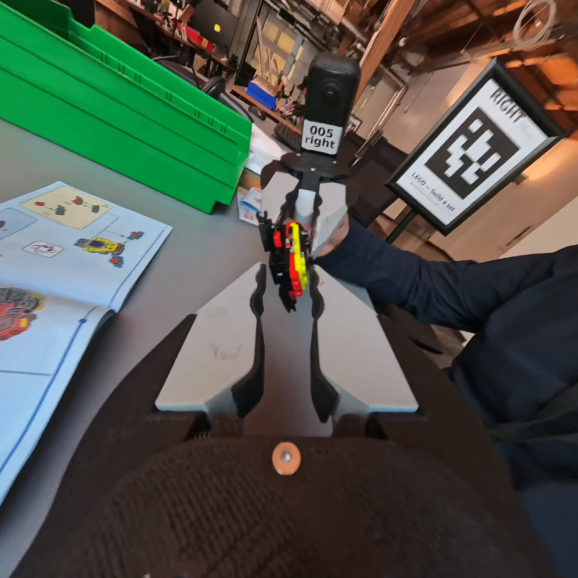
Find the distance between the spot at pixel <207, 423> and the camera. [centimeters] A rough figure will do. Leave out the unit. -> 6
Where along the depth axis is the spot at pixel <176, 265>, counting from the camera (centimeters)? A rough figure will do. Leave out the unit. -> 23
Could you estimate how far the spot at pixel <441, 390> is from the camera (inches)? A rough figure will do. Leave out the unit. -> 3
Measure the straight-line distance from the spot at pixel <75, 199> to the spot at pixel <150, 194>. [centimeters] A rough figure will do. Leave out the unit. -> 8
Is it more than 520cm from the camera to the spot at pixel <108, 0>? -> No.
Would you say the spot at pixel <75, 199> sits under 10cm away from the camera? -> No.
